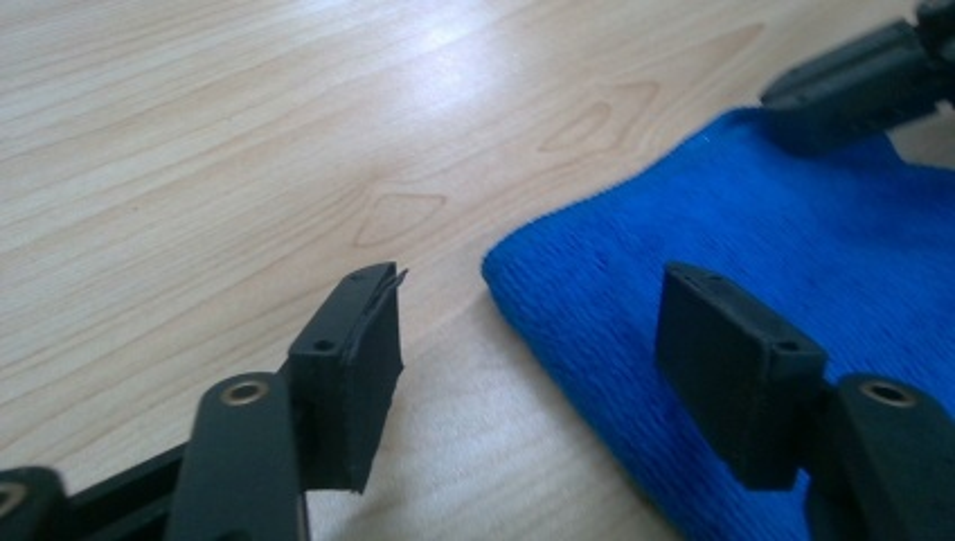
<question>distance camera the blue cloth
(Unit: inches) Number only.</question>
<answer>5.6</answer>
